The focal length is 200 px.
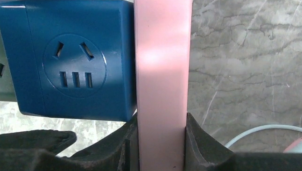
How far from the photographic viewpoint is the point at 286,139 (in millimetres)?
144

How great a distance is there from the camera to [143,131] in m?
0.108

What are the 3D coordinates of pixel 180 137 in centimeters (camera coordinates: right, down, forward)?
(1.6, 2.8, 10.8)

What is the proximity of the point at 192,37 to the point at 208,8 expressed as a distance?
0.084 feet

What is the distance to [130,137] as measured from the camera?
94 mm

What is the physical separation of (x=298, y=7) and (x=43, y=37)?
0.160 metres

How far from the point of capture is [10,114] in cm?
26.4

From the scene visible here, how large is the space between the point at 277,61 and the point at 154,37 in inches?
4.08

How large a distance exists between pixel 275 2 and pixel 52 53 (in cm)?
14.8

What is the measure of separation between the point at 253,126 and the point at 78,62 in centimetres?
13.4

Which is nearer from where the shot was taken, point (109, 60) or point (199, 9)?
point (109, 60)

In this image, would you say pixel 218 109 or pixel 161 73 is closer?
pixel 161 73

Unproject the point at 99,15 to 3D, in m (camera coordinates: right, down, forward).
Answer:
(-0.022, -0.030, 0.090)

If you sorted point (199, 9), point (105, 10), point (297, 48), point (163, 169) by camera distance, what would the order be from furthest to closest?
point (199, 9) > point (297, 48) > point (163, 169) > point (105, 10)

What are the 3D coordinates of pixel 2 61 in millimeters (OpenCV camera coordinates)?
(-78, -13, 116)

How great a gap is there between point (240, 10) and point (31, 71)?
0.142m

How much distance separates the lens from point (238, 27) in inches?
5.91

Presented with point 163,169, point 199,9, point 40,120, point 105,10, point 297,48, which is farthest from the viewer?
point 40,120

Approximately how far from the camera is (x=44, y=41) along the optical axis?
9.7 cm

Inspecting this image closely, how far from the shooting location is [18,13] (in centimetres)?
9.4

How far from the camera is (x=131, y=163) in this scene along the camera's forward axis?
8.7 centimetres

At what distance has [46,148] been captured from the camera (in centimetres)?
9.8

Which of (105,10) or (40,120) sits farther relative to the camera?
(40,120)
